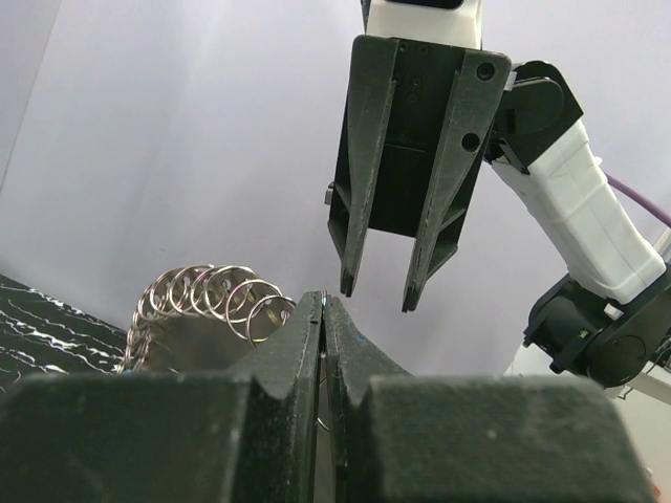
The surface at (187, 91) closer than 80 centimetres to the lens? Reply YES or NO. YES.
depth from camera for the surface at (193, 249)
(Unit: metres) About 0.689 metres.
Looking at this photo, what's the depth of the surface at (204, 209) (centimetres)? About 67.1 centimetres.
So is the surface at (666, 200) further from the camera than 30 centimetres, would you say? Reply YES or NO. YES.
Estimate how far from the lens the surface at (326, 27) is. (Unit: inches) About 23.5 inches.
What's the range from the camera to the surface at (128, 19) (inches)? About 24.3 inches.
